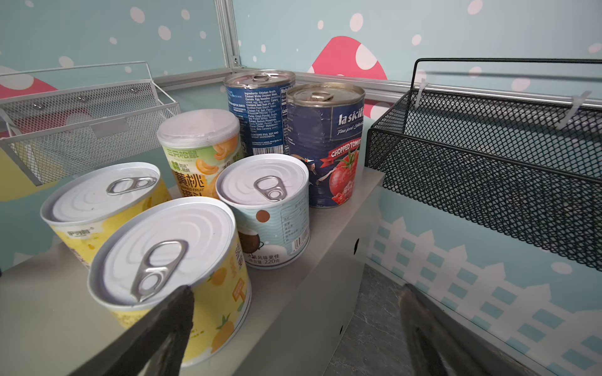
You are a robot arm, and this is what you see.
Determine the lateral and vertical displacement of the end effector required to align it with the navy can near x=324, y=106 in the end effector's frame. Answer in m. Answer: 0.026 metres to the right, 0.060 metres up
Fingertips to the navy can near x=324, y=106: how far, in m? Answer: around 0.135 metres
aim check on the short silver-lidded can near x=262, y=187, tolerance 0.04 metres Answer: yes
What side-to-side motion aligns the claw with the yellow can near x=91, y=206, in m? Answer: 0.145 metres to the left
